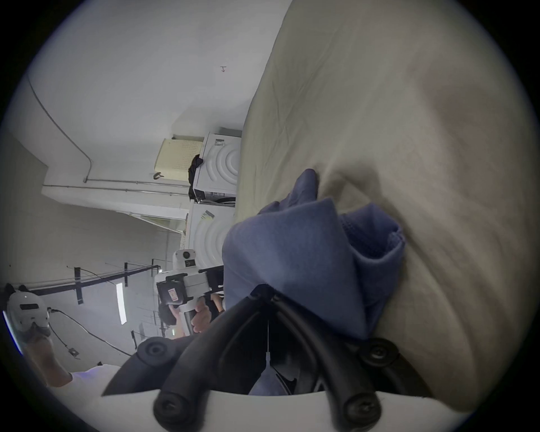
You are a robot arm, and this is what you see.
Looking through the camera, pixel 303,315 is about 6 cm away.
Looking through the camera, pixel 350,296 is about 5 cm away.
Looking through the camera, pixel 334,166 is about 9 cm away.
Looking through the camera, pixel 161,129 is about 123 cm away.
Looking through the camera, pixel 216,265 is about 103 cm away.
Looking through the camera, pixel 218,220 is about 110 cm away.
